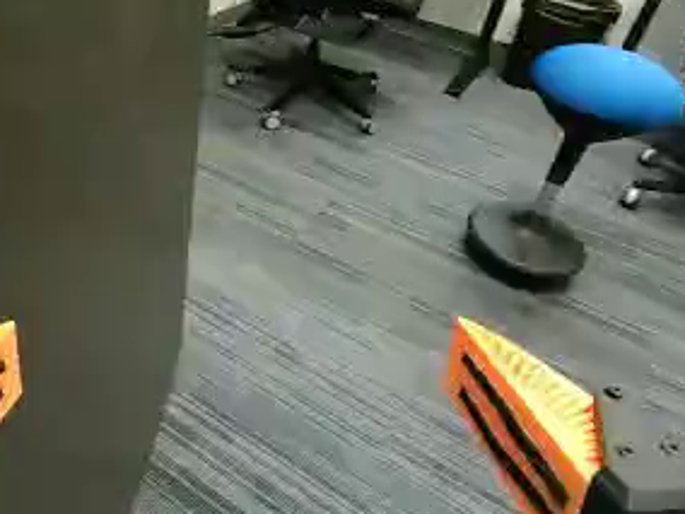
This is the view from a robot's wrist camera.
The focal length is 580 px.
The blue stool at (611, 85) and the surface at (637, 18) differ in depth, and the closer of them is the blue stool at (611, 85).
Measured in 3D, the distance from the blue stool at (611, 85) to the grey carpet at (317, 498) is 106 cm.
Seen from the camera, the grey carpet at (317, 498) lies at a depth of 111 cm.
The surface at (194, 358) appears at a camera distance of 127 cm.
